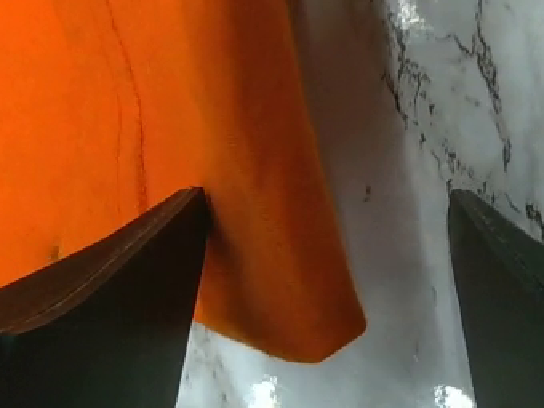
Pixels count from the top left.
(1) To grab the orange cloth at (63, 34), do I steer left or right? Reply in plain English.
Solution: The side of the gripper that the orange cloth at (63, 34) is on is the left.
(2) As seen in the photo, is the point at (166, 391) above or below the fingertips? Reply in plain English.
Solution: The point at (166, 391) appears below the fingertips in the photo.
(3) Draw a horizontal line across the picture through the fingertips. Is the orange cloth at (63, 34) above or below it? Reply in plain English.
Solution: In the picture, the orange cloth at (63, 34) is above the fingertips.
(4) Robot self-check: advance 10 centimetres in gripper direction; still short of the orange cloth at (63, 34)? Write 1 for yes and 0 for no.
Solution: 0
